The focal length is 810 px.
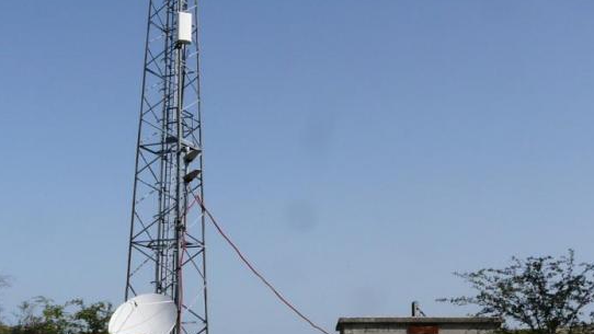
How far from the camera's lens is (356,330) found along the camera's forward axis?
61.3 feet

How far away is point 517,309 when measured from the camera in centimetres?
1733

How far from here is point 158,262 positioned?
25.4m

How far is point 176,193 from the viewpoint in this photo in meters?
25.6

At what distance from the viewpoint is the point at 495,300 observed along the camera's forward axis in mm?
17767

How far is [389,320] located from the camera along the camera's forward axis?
61.3 ft

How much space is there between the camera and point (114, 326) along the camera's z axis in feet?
72.7

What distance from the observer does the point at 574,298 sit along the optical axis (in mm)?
16913
